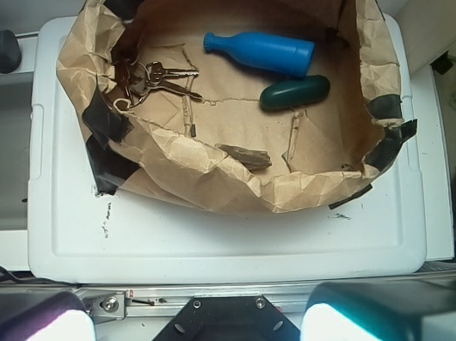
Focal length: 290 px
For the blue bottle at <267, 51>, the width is 1.2 in.
